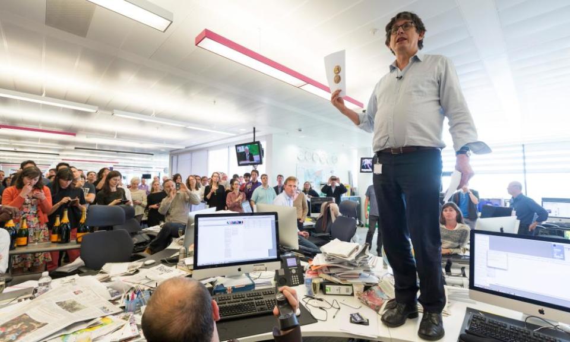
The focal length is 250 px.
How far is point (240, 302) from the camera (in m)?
1.347
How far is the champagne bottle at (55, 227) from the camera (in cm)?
279.5
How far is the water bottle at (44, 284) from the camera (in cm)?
148.1
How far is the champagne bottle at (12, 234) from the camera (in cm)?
250.8
